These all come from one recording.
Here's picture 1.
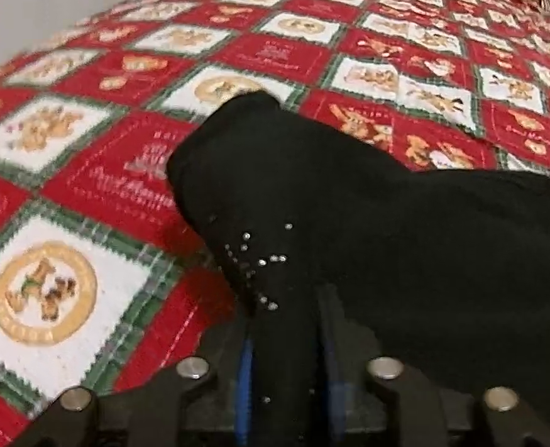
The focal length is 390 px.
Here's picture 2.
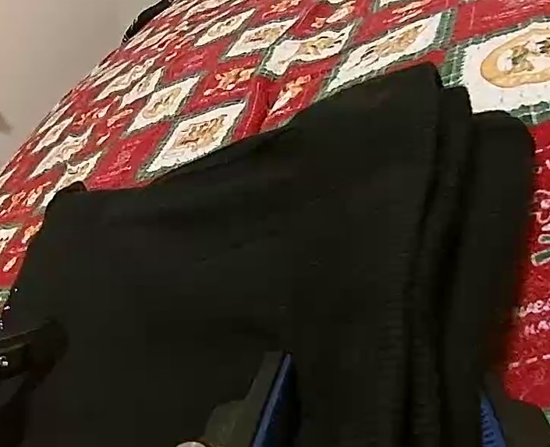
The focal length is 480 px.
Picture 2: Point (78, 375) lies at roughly seventeen centimetres from the camera.
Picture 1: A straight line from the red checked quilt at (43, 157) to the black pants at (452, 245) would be twenty-two centimetres long.
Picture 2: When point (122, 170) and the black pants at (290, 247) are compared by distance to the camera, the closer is the black pants at (290, 247).
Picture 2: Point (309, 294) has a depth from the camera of thirteen centimetres.
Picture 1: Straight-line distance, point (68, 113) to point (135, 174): nine centimetres.
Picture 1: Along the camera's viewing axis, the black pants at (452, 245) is thirteen centimetres out.
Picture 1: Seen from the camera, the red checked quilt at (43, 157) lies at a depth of twenty centimetres.
